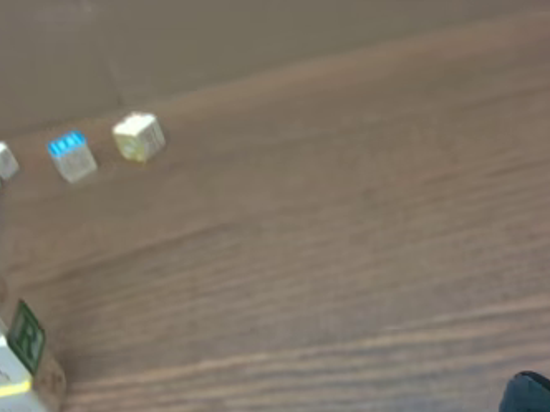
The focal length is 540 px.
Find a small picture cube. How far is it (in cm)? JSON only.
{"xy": [72, 154], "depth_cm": 47.7}
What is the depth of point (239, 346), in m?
0.290
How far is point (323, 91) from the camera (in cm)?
51.0
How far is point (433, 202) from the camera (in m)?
0.345
